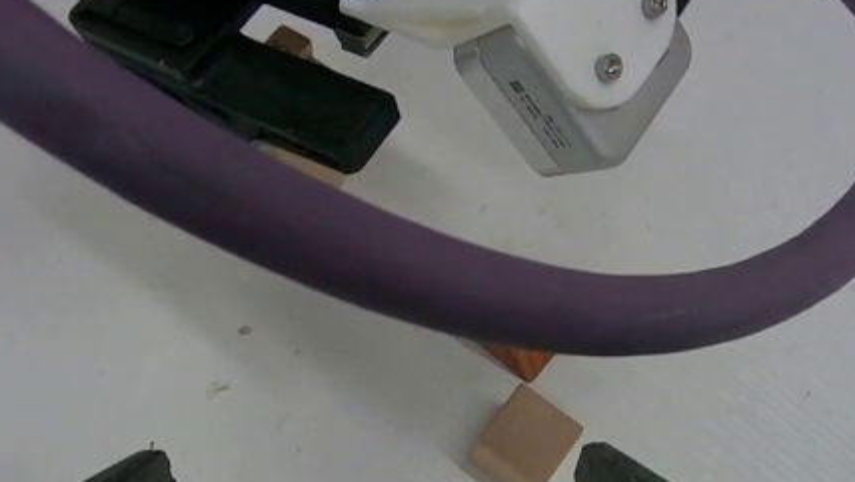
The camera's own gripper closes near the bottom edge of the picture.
Distance from the claw tips to the small tan cube at pixel (x=524, y=443) is estimated at 15.3 cm.
